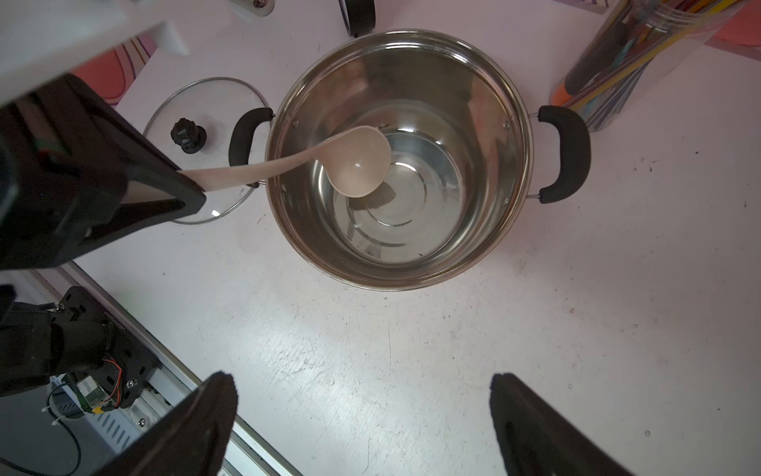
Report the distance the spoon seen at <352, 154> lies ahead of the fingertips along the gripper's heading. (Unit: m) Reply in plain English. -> Looking down the gripper's axis, the fingertips are behind the spoon seen at <352, 154> by 0.288 m.
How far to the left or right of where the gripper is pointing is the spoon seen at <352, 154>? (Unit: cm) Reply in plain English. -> The side-to-side move that centers the gripper on the spoon seen at <352, 154> is 2.2 cm to the left.
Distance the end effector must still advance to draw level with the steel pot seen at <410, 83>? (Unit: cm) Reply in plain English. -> The approach-axis offset between the TCP and the steel pot seen at <410, 83> is 31.7 cm.
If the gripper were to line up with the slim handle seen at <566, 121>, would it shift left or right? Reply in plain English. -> The slim handle seen at <566, 121> lies to the gripper's right.
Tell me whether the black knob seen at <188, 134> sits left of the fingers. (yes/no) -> yes
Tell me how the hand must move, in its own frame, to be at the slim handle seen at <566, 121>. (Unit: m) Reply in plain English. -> The fingertips will meet the slim handle seen at <566, 121> after a gripper-frame move of 0.176 m to the right, 0.068 m up and 0.194 m forward.
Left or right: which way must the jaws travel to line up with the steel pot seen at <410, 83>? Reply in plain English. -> Relative to my fingers, the steel pot seen at <410, 83> is on my right.
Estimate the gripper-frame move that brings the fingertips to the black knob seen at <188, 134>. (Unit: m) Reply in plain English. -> Using the gripper's own axes, the move from the fingertips to the black knob seen at <188, 134> is 0.271 m to the left, 0.039 m up and 0.357 m forward.
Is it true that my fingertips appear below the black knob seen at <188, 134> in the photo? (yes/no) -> Yes.
